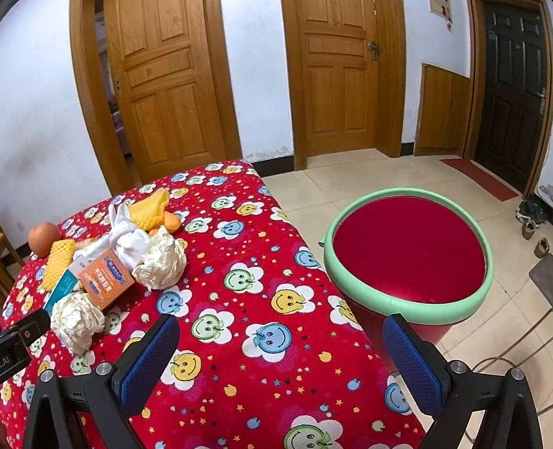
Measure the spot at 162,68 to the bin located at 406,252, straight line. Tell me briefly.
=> Estimated: 179.2cm.
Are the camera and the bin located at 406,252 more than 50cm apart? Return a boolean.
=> False
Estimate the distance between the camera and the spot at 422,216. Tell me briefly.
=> Depth: 35.7cm.
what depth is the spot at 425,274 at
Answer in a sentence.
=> The spot at 425,274 sits about 39.7cm away.
